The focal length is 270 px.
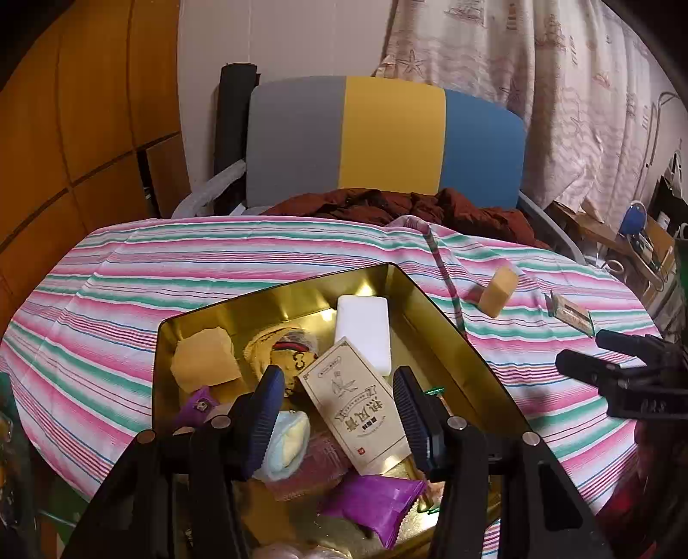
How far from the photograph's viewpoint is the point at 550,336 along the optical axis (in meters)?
0.301

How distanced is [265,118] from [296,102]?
0.136 metres

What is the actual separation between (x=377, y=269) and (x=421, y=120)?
81.0cm

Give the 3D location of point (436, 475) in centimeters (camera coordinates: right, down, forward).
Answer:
(3.0, 5.3, 6.4)

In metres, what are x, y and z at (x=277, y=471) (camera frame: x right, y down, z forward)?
(-0.035, 0.100, 0.128)

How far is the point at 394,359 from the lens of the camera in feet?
0.881

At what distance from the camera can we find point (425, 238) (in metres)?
0.462

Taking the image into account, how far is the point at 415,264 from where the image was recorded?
39.1 centimetres

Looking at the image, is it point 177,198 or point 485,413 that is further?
point 177,198

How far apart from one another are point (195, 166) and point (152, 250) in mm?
1088

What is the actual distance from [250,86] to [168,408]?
1.194 meters

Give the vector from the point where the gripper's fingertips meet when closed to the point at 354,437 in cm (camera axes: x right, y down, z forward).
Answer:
(1.1, 5.6, 2.7)

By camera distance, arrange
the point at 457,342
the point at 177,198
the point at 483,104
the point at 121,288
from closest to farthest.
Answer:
the point at 457,342 < the point at 121,288 < the point at 483,104 < the point at 177,198

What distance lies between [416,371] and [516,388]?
12.7 centimetres

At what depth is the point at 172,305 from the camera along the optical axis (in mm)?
318

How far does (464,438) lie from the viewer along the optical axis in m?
0.067

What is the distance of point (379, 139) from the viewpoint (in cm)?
81.4

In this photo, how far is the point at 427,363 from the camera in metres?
0.264

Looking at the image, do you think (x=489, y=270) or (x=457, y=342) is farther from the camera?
(x=489, y=270)

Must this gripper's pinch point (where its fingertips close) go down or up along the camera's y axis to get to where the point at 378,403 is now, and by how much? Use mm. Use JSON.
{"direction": "down", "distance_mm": 33}

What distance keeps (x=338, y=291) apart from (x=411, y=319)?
9.1 cm

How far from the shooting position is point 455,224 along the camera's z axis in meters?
0.685

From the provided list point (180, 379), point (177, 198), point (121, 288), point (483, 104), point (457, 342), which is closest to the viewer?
point (180, 379)

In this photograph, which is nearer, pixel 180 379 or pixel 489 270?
pixel 180 379

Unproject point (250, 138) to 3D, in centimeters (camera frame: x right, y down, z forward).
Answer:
(-34.2, -63.2, 85.5)

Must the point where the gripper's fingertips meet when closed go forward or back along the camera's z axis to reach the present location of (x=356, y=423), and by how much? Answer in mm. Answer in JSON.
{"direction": "forward", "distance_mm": 32}

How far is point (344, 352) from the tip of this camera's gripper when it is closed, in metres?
0.067
